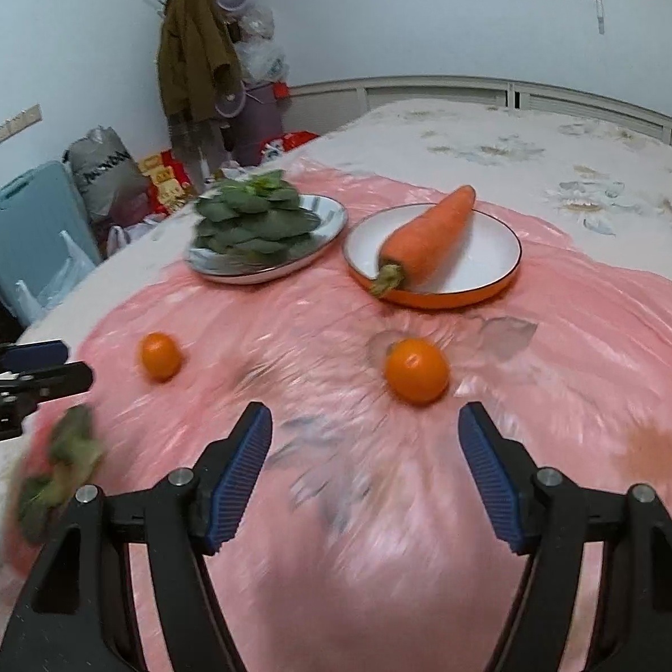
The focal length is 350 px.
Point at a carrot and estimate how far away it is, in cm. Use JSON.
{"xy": [414, 251], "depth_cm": 27.2}
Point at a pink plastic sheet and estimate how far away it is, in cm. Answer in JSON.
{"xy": [367, 558], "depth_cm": 14.2}
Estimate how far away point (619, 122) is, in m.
1.133
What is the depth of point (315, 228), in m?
0.360
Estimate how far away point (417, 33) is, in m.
1.286
